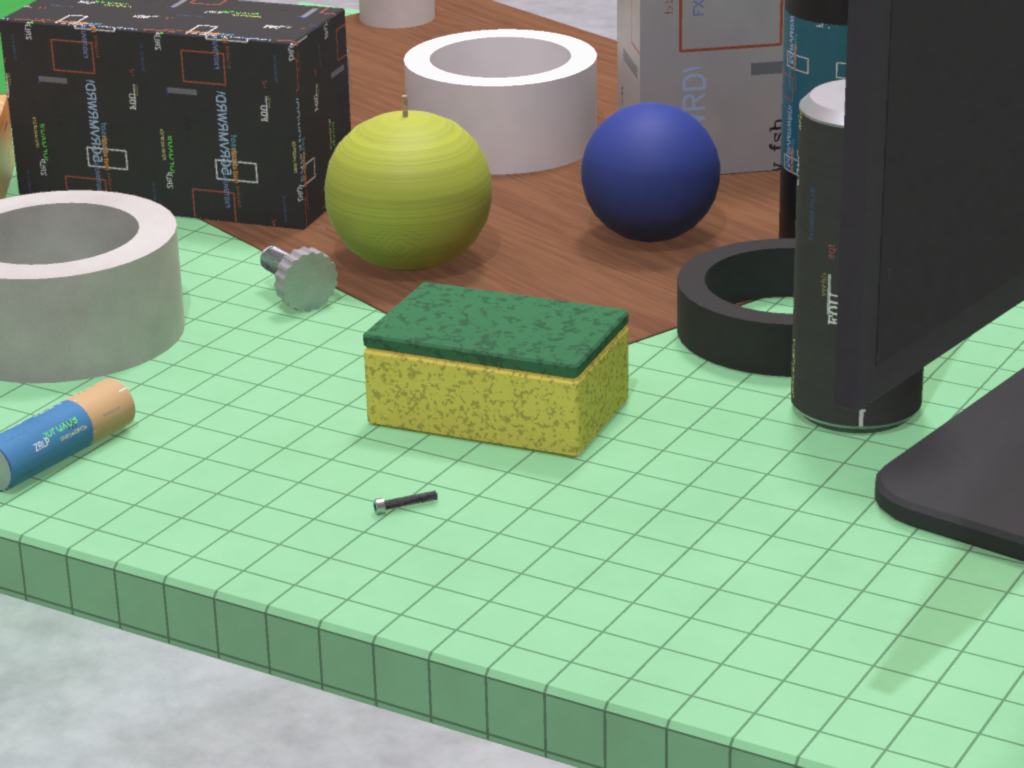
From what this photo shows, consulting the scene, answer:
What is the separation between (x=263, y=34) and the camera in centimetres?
115.3

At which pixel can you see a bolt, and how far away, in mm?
(403,501), 905 mm

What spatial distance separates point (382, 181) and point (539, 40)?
0.819 feet

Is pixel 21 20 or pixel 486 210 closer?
pixel 486 210

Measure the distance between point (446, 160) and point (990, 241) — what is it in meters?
0.402

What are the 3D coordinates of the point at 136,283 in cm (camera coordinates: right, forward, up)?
(-16.1, 102.3, 4.3)

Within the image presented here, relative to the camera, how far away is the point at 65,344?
101.6cm

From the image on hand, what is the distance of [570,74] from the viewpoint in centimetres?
124.2

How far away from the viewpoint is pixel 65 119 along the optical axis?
1.199m

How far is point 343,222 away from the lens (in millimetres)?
1101

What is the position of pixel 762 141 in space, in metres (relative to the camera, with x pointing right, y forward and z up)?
(0.129, 1.234, 0.125)

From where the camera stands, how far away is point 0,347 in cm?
101.8

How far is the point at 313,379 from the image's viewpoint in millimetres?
1019

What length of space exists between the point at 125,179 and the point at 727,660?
1.699 ft

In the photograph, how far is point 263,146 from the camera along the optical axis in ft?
3.829

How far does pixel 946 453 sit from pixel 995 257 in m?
0.193

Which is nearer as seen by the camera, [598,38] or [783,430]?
[783,430]

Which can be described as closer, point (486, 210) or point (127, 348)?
point (127, 348)
